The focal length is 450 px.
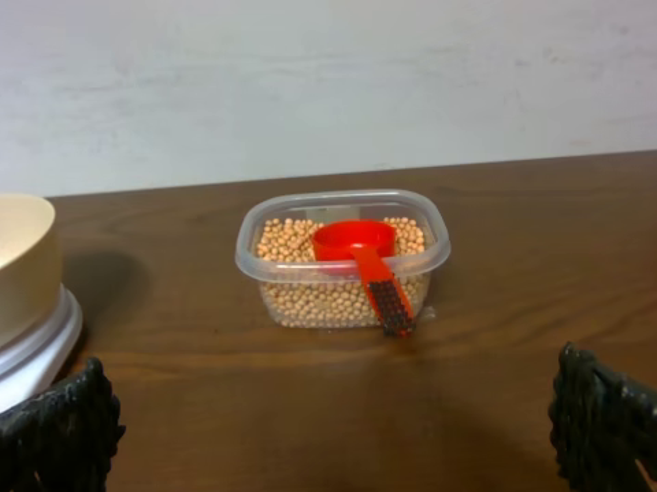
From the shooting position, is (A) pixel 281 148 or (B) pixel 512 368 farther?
(A) pixel 281 148

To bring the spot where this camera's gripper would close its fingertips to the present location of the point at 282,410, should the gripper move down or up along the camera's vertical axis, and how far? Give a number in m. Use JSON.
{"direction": "down", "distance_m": 0.074}

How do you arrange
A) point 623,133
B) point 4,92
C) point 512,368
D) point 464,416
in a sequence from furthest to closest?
point 623,133, point 4,92, point 512,368, point 464,416

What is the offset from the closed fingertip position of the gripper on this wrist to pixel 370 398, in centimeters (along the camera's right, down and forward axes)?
(2.9, 6.7, 20.2)

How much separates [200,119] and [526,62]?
1.369ft

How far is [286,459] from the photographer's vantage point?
0.860 feet

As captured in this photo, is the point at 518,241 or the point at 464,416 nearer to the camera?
the point at 464,416

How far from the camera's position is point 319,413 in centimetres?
28.8

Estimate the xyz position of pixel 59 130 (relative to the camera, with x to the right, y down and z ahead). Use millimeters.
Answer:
(-344, -148, 560)

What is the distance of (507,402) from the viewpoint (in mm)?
287

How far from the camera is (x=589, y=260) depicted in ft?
1.361

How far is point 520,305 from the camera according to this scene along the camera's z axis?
365 mm

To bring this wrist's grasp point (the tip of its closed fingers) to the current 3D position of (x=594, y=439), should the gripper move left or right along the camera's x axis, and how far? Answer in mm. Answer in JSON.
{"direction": "right", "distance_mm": 46}

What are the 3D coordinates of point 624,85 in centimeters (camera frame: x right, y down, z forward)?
(38.7, -21.0, 57.7)

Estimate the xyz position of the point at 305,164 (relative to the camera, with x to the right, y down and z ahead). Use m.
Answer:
(-0.031, -0.111, 0.608)

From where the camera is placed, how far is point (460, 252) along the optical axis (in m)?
0.439

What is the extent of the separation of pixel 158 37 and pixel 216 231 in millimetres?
238

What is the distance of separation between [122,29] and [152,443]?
0.456 metres

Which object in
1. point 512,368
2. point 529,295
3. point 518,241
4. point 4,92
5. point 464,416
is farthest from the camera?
point 4,92

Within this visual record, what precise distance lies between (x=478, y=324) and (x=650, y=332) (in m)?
0.125

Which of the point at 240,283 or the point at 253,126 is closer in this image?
the point at 240,283

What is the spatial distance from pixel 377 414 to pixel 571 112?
1.683ft

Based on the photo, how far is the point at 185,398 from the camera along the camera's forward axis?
0.305 meters

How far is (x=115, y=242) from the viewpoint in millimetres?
496

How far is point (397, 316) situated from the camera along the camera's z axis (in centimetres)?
24.6

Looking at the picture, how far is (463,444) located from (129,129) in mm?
525

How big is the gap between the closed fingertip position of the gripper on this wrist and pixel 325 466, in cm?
18.7
